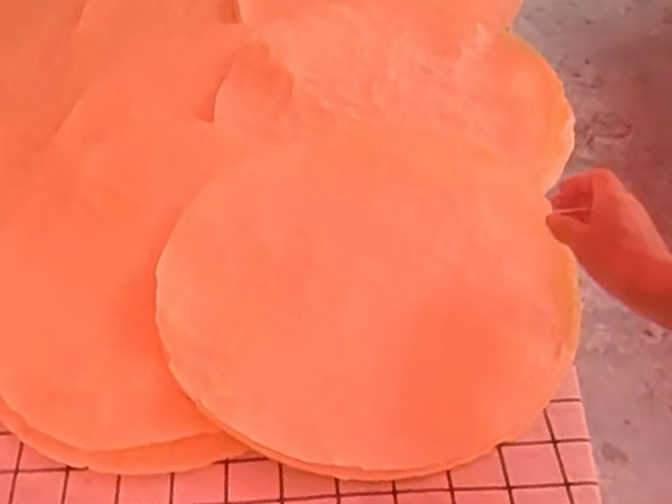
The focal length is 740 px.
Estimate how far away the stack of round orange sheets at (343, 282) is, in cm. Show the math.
Endpoints: (157, 303), (578, 303)
Physical span: about 37.6 cm
Apparent span = 578 - 157 = 421 px
Depth = focal length * physical span / apparent span = 740 * 37.6 / 421 = 66.1 cm
